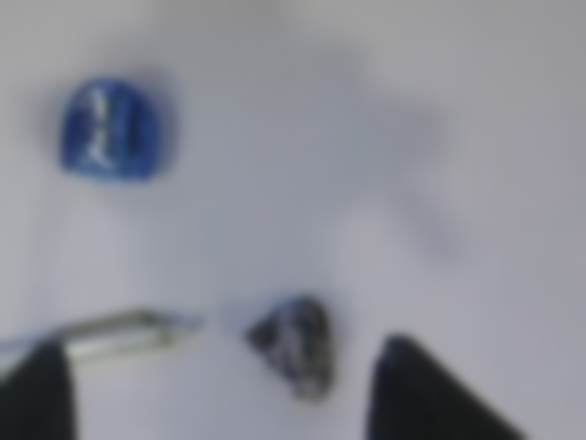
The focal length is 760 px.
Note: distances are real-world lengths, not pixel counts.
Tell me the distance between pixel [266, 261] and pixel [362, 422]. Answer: Around 2.8 inches, point to point.
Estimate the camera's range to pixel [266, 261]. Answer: 11.8 inches from the camera.
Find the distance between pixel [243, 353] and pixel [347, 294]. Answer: Approximately 1.8 inches.
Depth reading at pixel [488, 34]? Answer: About 11.5 inches.
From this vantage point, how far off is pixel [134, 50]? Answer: Roughly 12.1 inches from the viewpoint.
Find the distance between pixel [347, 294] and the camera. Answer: It's roughly 11.6 inches from the lens.
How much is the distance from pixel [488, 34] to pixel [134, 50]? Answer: About 5.5 inches, straight-line.
